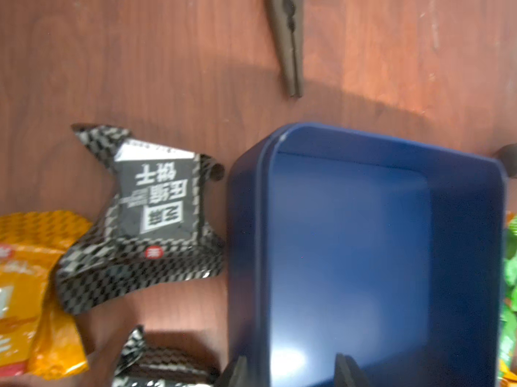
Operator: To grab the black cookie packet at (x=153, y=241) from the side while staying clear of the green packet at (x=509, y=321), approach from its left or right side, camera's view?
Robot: left
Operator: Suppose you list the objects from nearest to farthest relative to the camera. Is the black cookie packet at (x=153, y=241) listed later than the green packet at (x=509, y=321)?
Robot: no
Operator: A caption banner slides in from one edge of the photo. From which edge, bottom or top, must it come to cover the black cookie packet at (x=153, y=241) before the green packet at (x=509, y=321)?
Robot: top
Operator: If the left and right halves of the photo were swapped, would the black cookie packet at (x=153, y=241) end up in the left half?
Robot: no
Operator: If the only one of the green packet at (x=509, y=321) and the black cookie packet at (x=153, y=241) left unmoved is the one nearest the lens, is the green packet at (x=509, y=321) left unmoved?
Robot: no
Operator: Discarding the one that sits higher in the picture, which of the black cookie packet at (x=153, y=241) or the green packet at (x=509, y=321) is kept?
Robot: the green packet
